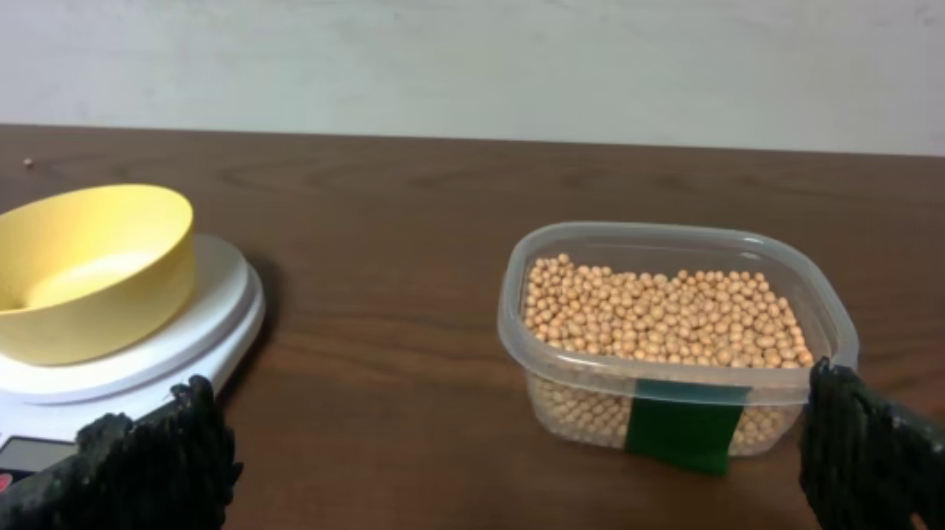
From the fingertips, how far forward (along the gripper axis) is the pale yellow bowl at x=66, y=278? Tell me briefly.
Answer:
Roughly 0.221 m.
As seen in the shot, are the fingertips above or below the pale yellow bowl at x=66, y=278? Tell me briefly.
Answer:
In the shot, the fingertips are below the pale yellow bowl at x=66, y=278.
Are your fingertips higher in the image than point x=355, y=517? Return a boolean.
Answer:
True.
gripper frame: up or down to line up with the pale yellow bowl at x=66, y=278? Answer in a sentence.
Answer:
It's down.
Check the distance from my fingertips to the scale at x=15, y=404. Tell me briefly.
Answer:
About 0.313 m straight-line.
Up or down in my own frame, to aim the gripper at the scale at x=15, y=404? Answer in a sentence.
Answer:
Move the gripper down.
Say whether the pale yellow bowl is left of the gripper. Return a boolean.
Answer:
True
